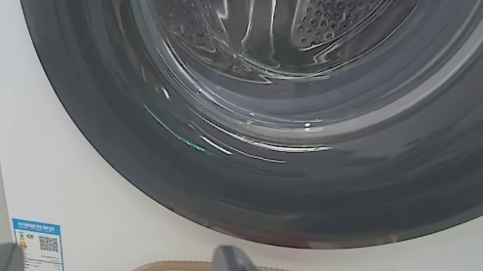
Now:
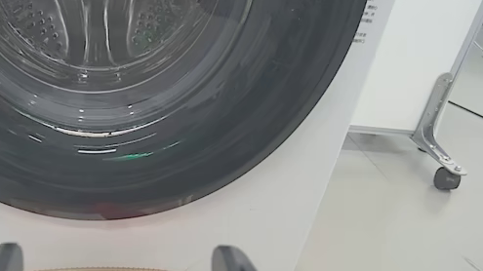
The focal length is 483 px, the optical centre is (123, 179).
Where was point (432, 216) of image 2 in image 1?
out of view
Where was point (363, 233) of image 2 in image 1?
out of view
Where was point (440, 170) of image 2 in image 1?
out of view
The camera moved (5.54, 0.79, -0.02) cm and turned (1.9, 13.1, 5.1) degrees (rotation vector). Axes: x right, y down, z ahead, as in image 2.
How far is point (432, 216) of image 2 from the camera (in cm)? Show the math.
In image 1: out of view, so can't triangulate
Depth ~ 101.6 cm
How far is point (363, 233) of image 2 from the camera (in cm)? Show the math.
In image 1: out of view, so can't triangulate
Depth ~ 94.2 cm
